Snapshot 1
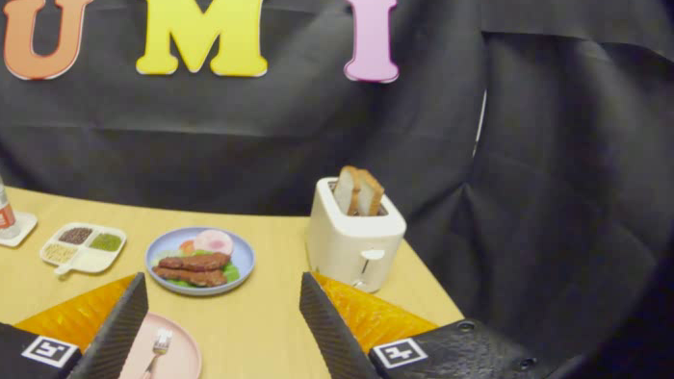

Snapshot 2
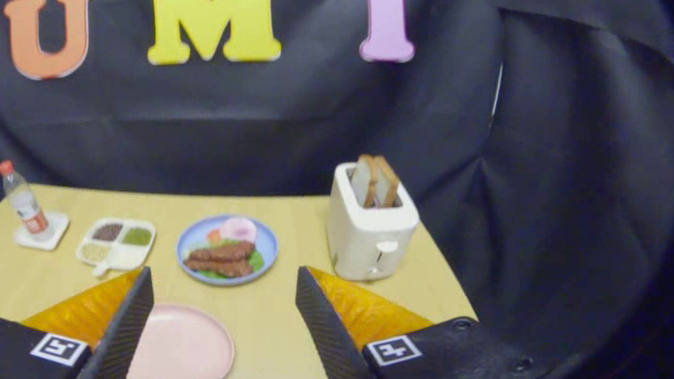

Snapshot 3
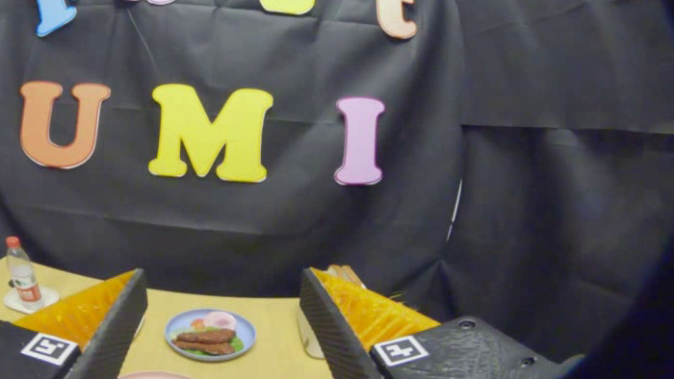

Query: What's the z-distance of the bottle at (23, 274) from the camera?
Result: roughly 38.1 centimeters
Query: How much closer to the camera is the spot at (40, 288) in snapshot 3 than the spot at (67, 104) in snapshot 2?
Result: 9.0 centimeters
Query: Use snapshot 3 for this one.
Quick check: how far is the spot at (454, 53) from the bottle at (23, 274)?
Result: roughly 152.0 centimeters
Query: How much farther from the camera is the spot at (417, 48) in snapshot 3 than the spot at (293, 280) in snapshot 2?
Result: 43.0 centimeters
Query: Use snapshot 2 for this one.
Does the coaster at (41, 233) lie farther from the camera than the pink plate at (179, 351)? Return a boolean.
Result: true
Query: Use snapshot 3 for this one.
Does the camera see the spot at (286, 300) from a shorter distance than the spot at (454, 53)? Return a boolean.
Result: true
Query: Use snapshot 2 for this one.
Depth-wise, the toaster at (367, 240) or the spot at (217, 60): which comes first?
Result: the toaster at (367, 240)
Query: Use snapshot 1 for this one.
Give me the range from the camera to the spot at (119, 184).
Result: roughly 70.2 centimeters
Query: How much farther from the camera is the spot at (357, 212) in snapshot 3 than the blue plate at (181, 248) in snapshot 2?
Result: 47.0 centimeters
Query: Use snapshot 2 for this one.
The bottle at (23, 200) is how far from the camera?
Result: roughly 37.6 centimeters
